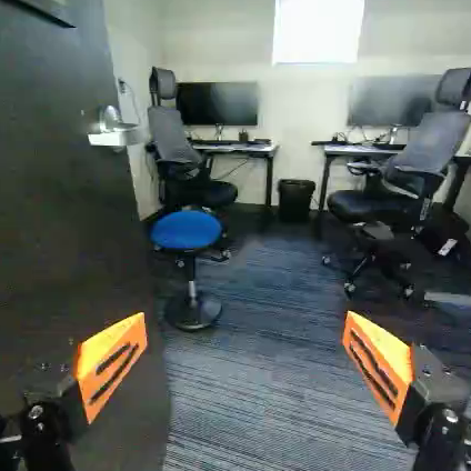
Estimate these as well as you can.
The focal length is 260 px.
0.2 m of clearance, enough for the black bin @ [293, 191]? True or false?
False.
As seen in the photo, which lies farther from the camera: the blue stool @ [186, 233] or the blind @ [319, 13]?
The blind.
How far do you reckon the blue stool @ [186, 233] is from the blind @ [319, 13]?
2.27 m.
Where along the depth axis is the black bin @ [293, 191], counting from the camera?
2.58 m.
